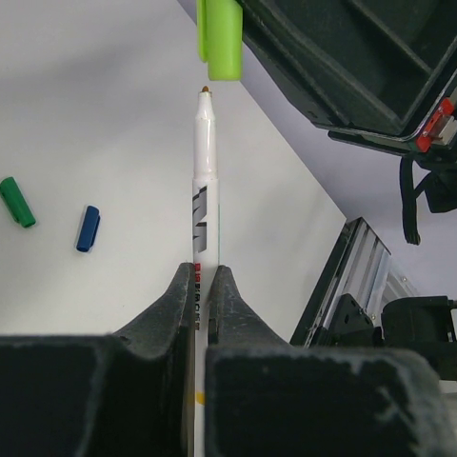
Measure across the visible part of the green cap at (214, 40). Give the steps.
Physical span ≈ 1.4 cm
Endpoints: (198, 40), (241, 40)
Span in the image = 241 - 198 = 43 px
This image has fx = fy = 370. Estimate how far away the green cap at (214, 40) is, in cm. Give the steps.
Depth = focal length * physical span / span in the image = 370 * 1.4 / 43 = 12.0 cm
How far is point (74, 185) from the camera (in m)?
0.340
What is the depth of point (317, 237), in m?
0.568
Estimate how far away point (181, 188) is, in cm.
42.4
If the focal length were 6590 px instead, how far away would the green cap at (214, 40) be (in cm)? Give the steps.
Depth = focal length * physical span / span in the image = 6590 * 1.4 / 43 = 214.6 cm
